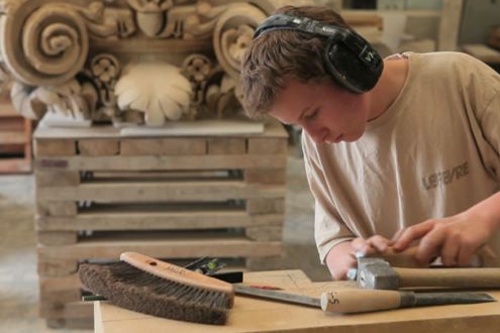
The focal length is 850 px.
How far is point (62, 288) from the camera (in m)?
3.592
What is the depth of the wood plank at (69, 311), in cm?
361.7
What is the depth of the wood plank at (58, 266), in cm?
358.4
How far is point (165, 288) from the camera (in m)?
1.450
